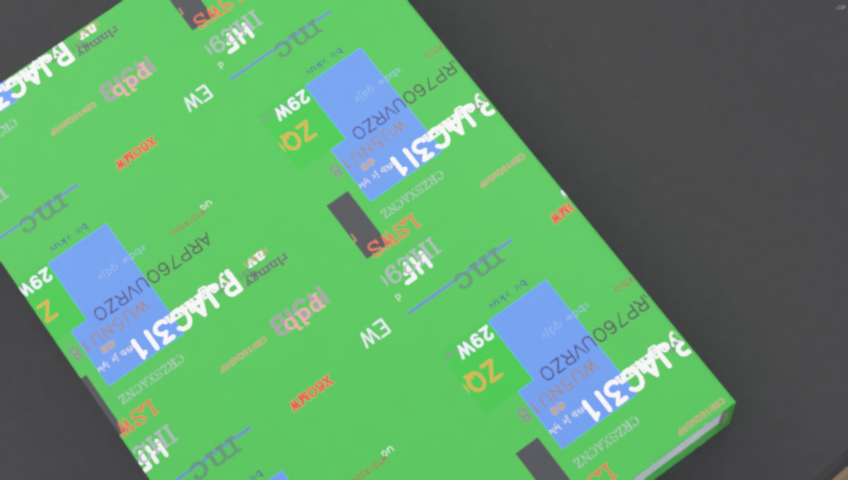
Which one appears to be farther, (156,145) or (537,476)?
(156,145)

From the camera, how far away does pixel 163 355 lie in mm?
579

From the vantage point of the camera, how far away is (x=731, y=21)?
63.3 centimetres

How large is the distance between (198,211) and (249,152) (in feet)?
0.08

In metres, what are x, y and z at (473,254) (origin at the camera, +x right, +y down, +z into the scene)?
(0.015, 0.004, 0.582)

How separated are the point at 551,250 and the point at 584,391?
46mm

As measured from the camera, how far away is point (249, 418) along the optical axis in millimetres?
571

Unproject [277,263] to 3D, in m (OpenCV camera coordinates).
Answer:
(-0.046, 0.007, 0.586)

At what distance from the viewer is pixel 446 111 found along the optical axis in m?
0.60

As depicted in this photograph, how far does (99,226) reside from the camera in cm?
59.5

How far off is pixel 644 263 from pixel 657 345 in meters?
0.05

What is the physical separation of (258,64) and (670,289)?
0.498 ft

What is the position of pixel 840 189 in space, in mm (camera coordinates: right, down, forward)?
(135, -16, 610)

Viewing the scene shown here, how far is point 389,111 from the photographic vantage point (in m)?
0.60

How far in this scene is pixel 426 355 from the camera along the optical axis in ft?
1.88

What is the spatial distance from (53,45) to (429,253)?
0.533 feet

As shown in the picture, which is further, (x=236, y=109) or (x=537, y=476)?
(x=236, y=109)

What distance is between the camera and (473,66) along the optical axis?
0.64m

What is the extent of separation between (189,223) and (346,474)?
96 millimetres

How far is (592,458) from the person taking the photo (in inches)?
21.99
